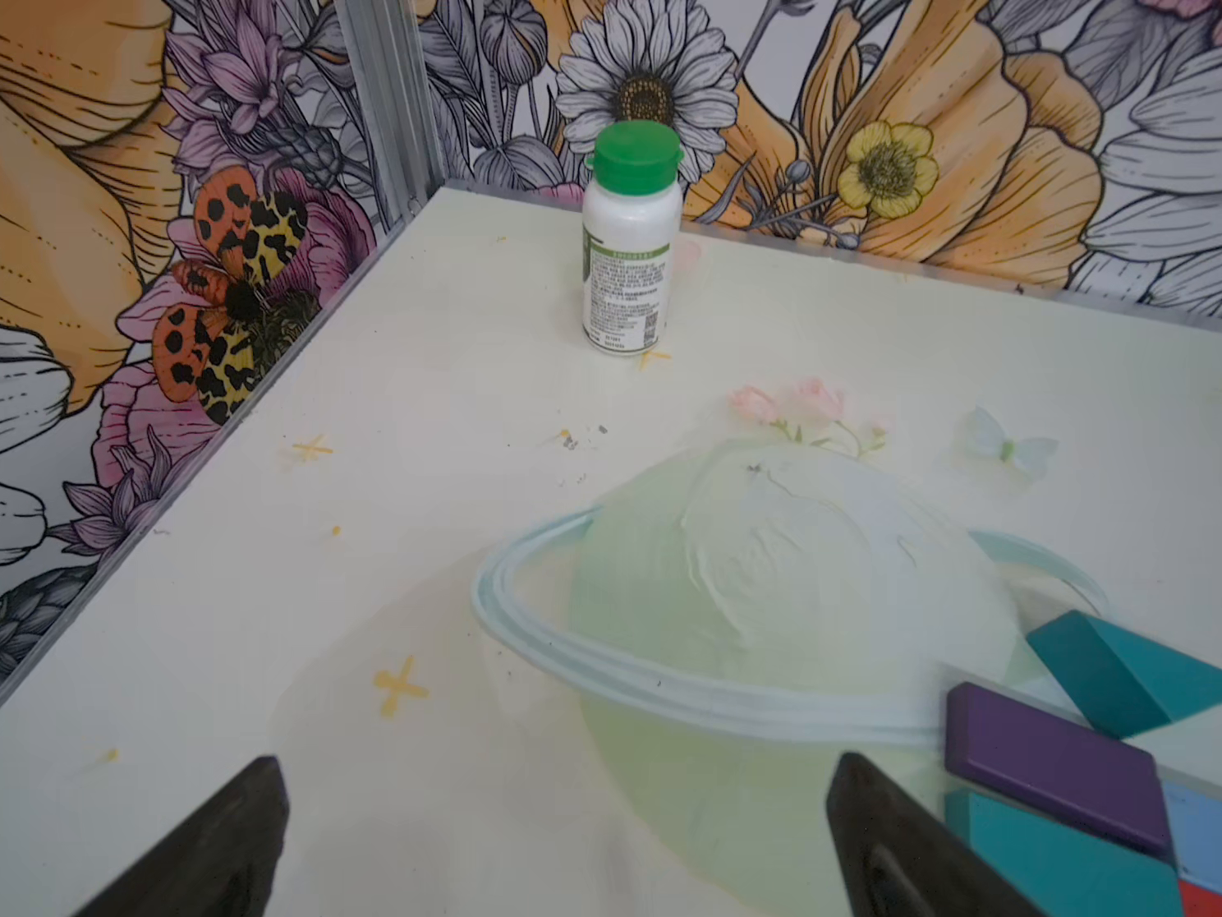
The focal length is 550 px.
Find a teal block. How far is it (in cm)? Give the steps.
Pixel: (1137, 686)
Opposite edges: (1112, 735), (1151, 641)
Apparent size = sqrt((1151 - 1112)^2 + (735 - 641)^2) = 102 px
Actual size: about 3.6 cm
Depth = focal length * actual size / apparent size = 550 * 3.6 / 102 = 19.4 cm
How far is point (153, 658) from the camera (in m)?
0.240
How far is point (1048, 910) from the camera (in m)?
0.172
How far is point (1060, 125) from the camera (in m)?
0.316
